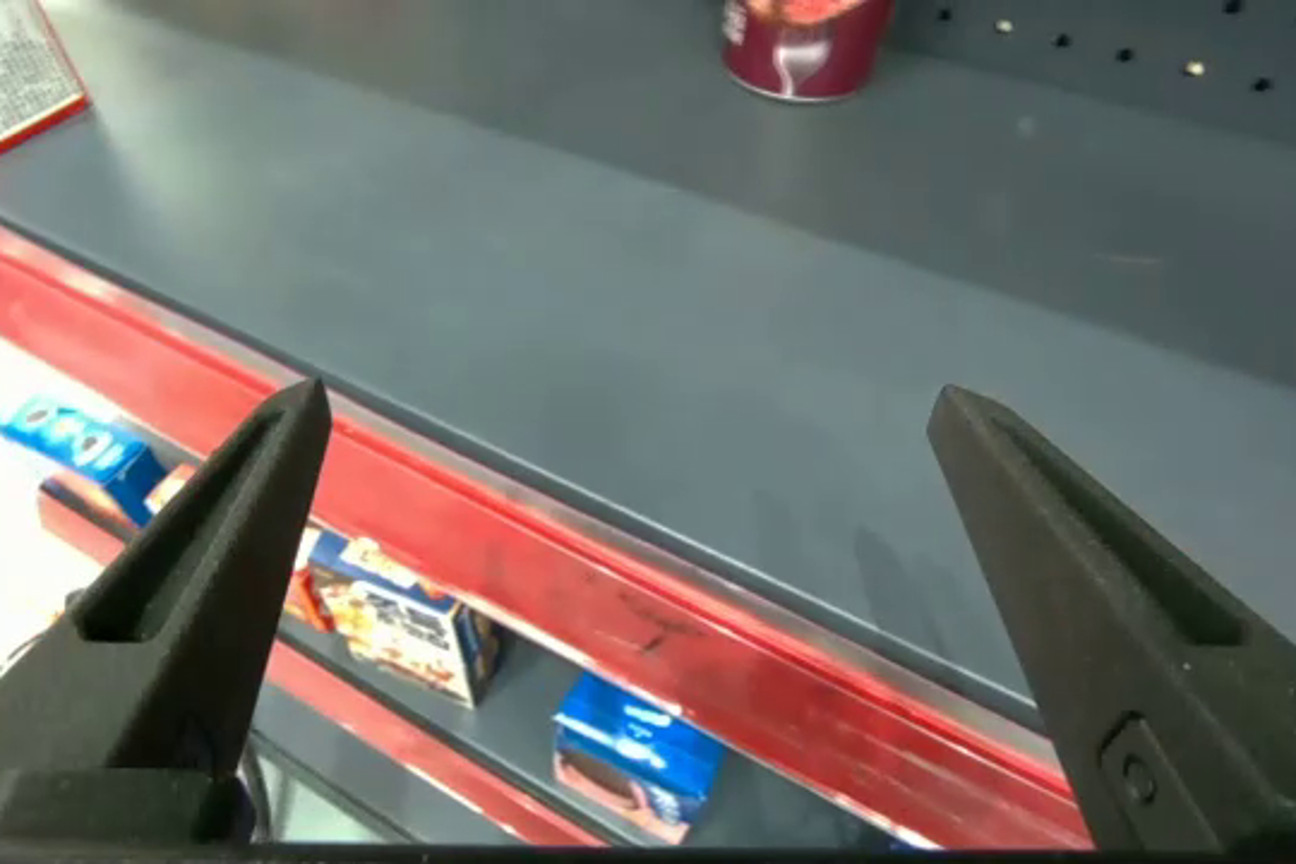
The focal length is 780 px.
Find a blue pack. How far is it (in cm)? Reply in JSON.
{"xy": [639, 759], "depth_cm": 42.6}
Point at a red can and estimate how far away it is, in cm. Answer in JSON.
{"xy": [800, 51], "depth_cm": 31.5}
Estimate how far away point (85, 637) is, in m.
0.075
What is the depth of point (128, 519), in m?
0.581
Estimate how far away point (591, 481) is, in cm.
20.3
